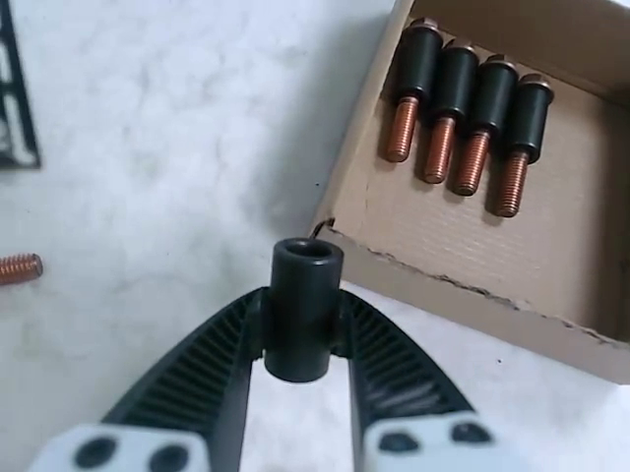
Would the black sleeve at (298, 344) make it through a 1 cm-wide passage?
no
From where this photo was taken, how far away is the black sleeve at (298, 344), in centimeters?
It's roughly 12.3 cm from the lens.
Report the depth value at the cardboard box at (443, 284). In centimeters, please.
About 14.6 cm from the camera.
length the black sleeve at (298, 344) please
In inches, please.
It comes to about 1.6 in.
